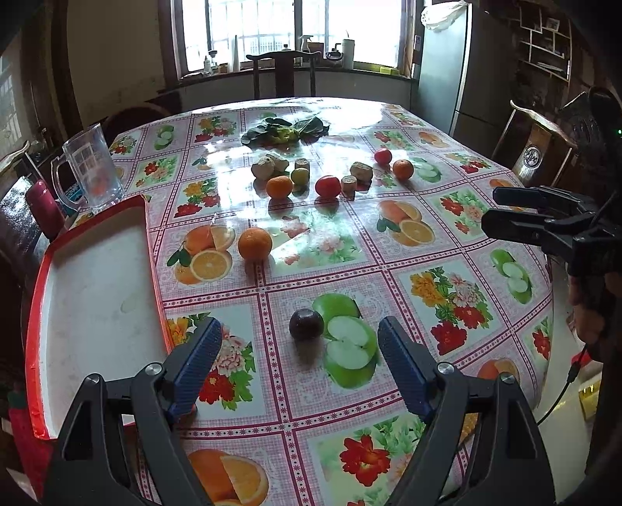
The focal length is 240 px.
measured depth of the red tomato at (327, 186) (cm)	30
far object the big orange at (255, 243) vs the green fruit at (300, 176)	green fruit
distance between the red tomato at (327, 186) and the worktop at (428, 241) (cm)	15
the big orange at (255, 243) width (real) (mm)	35
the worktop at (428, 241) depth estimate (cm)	26
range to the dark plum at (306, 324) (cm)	18
